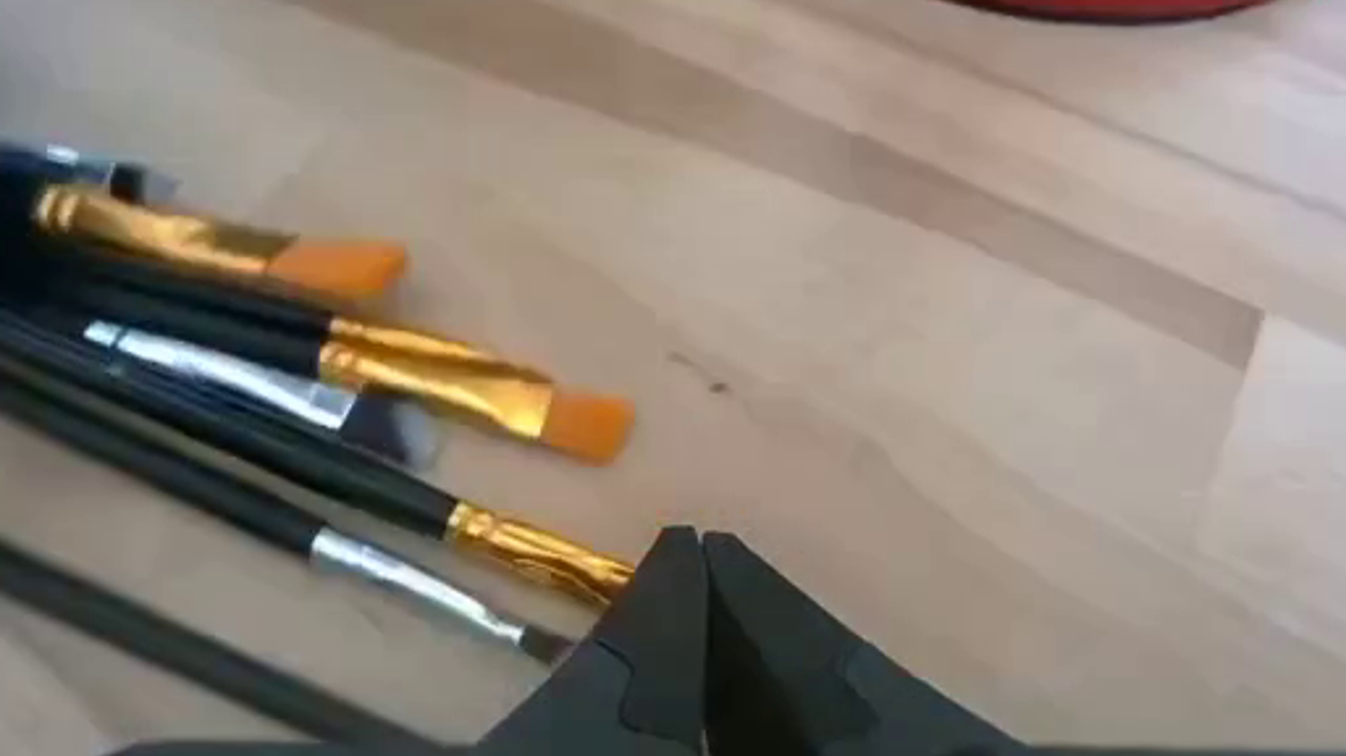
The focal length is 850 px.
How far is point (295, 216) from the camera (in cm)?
14.1
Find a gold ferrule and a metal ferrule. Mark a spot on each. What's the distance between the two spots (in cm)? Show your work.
Gold ferrule: at (85, 213), depth ≈ 13.0 cm
Metal ferrule: at (339, 552), depth ≈ 11.3 cm
Offset in the image plane ≈ 6.8 cm
Depth offset = 13.0 − 11.3 = 1.7 cm
Straight-line distance = √(offset in the image plane² + depth offset²) = √(6.8² + 1.7²) = 7.0 cm
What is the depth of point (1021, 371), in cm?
12.8
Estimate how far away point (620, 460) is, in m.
0.12
